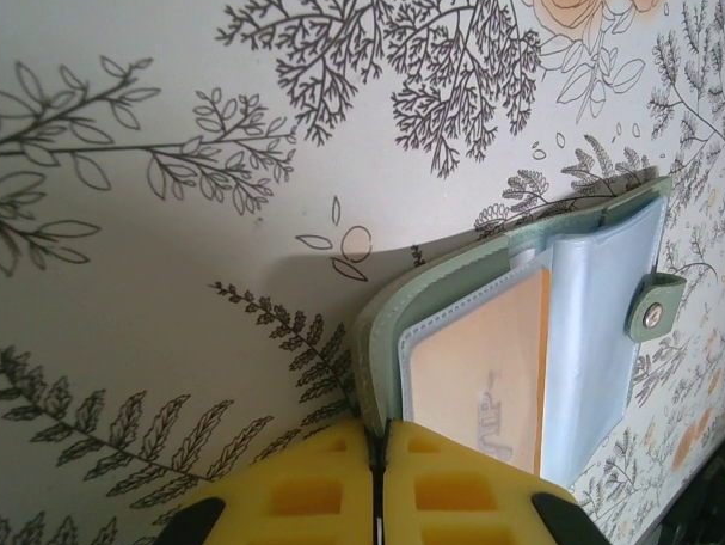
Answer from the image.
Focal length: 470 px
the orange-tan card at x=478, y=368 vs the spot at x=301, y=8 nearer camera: The spot at x=301, y=8.
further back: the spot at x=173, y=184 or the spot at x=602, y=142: The spot at x=602, y=142.
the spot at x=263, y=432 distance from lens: 87 millimetres.
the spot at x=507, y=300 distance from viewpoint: 113 millimetres.
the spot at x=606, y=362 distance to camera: 165 millimetres.
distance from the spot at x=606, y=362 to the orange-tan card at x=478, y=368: 84 millimetres.
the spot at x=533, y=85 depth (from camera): 112 millimetres.
